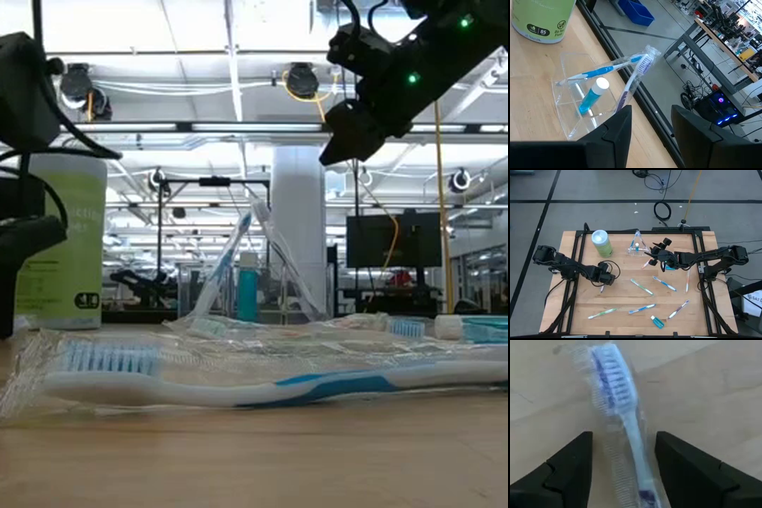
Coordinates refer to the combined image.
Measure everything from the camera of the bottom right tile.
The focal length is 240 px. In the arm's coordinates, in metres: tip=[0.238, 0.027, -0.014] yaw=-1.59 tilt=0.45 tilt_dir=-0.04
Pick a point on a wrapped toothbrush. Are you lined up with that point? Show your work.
Wrapped toothbrush: pixel (621, 409)
Going straight down, the gripper lands at: (623, 439)
Offset right in the picture ≈ -0.001 m
Offset up in the picture ≈ 0.013 m
Picture right, in the arm's axes = (cos(yaw), sin(yaw)) = (cos(-1.59), sin(-1.59)) = (-0.019, -1.000)
Picture up, in the arm's axes = (-sin(yaw), cos(yaw)) = (1.000, -0.019)
Move = offset right * picture right + offset up * picture up = -0.001 * (-0.019, -1.000) + 0.013 * (1.000, -0.019) = (0.013, 0.001) m
New position = tip + move = (0.238, 0.027) + (0.013, 0.001) = (0.251, 0.028) m
Distance to move = sqrt(0.013^2 + 0.001^2) = 0.013 m
Lined up (within 0.02 m)? 0.013 < 0.02, so yes
